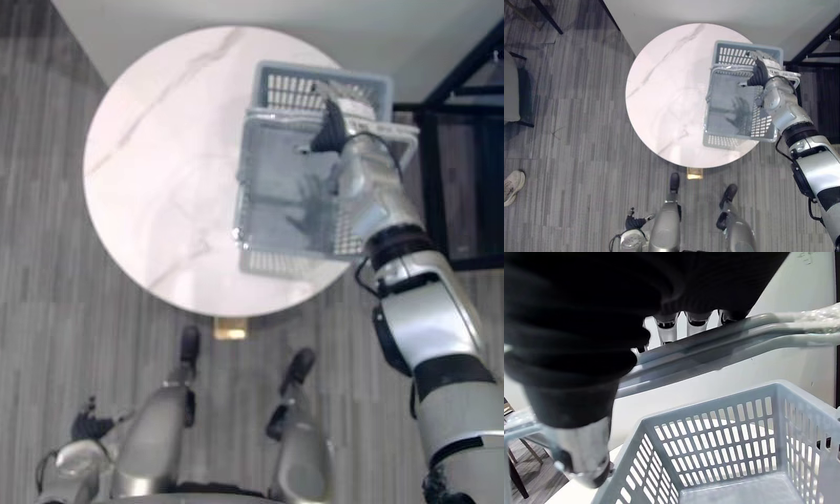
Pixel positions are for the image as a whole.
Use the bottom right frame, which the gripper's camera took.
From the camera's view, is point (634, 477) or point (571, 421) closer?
point (571, 421)

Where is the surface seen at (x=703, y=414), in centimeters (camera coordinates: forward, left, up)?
(29.3, -5.8, -6.7)

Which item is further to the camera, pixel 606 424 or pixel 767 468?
pixel 767 468

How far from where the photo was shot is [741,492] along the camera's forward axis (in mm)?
297

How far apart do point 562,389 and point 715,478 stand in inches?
14.08

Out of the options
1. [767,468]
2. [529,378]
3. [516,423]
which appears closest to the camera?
[529,378]

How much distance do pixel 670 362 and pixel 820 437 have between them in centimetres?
21.4

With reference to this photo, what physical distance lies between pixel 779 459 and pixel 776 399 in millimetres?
126

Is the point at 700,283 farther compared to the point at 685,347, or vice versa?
the point at 685,347

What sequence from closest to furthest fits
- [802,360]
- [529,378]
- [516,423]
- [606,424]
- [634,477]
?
[529,378], [606,424], [516,423], [634,477], [802,360]

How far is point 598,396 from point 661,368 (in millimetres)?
39

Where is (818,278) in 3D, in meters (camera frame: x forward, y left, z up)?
(0.504, -0.451, 0.307)

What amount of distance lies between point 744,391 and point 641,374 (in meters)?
0.228

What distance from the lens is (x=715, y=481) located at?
32.3 cm

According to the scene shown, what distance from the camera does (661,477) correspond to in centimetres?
29.4

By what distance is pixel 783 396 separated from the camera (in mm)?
252

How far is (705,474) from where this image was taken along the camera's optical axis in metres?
0.319

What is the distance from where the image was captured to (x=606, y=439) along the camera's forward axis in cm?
8.2

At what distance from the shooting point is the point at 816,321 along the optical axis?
74 millimetres

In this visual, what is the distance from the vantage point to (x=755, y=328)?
7.9 cm

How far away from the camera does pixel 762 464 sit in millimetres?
310

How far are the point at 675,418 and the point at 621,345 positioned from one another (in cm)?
25.2

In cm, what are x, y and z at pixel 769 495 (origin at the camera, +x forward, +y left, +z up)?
(27.7, -17.2, -20.8)
